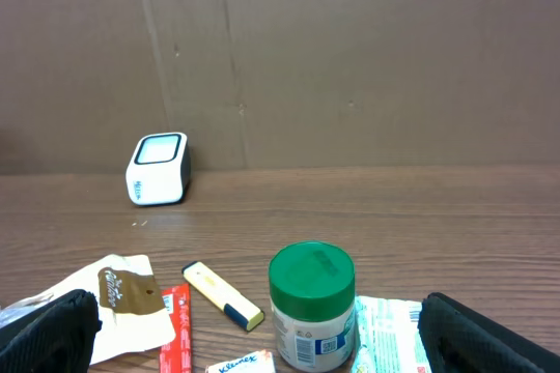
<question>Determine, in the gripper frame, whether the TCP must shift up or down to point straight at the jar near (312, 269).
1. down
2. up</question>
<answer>1.</answer>
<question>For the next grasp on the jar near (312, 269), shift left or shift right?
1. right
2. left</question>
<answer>1.</answer>
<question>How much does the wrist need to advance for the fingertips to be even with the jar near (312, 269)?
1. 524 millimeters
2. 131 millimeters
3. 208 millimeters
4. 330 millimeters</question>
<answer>2.</answer>
